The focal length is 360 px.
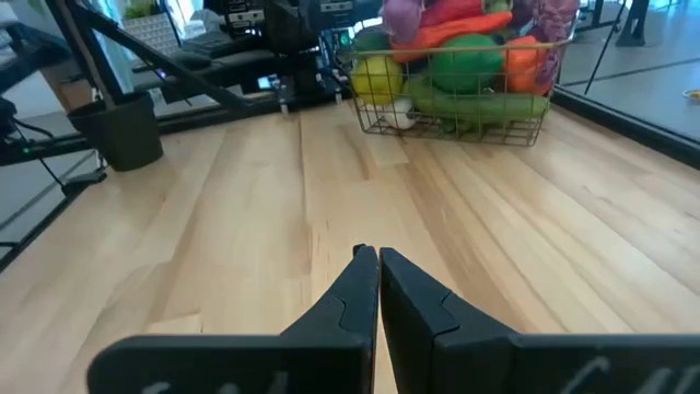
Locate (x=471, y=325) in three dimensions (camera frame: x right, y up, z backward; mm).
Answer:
(21, -21, -60)

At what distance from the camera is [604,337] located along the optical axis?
35 millimetres

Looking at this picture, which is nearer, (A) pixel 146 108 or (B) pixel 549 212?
(B) pixel 549 212

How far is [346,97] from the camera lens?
2.334 feet

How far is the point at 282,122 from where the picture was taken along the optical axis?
25.69 inches

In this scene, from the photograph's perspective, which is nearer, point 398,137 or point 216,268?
point 216,268

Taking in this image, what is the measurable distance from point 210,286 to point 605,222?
1.146ft

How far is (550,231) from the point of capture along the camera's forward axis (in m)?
0.306

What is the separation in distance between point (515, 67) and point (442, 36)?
96 mm

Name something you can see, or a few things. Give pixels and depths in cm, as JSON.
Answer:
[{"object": "carrot", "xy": [438, 32], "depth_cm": 44.1}, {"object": "yellow fruit", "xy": [374, 80], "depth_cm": 48.0}]

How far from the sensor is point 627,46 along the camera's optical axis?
3533mm

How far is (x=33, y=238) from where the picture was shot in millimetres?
435

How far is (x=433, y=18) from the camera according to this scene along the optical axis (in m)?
0.445

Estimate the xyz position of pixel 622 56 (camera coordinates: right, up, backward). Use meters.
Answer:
(2.619, 1.366, -3.337)

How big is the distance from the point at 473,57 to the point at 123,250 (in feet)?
1.459

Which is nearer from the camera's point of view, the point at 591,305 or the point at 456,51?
the point at 591,305

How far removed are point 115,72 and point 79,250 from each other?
1.221ft

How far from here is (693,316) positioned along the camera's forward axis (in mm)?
223
